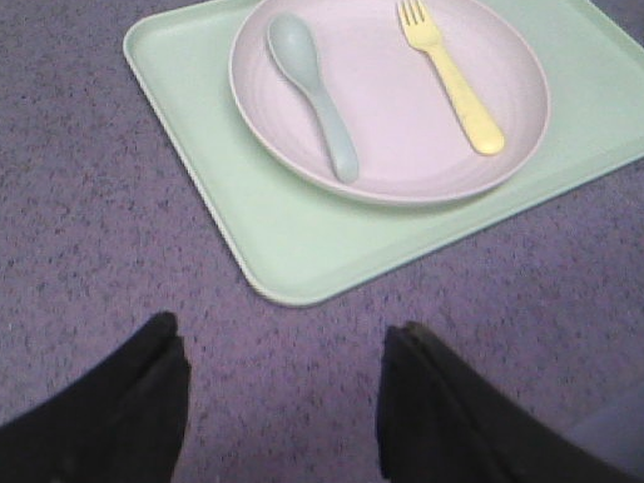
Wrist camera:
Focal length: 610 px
**Could you estimate how far the flat rectangular light-green tray at (310, 240) is from the camera (metres)?**
About 0.380 m from the camera.

**Guess how far the spot at pixel (55, 262) is from the lens. I need it in metres.**
0.355 m or so.

**0.3 m: is the large round pinkish-cream plate at (387, 86) farther than that from the camera?**
yes

**Depth estimate for the small yellow plastic fork at (447, 71), please. I need it in metres.**
Around 0.459 m.

**Depth to the pale grey-green spoon at (312, 89), please. I need it in metres.**
Roughly 0.423 m.

**From where the camera is, is the spot at pixel (222, 384) the more distant one compared to the spot at pixel (267, 19)?**
no

**I'd like the distance from the camera to the spot at pixel (244, 253). I need it in metres.**
0.368 m, roughly.

**Need depth of the spot at pixel (168, 328) from the camera. I need it in metres.**
Somewhere near 0.105 m.

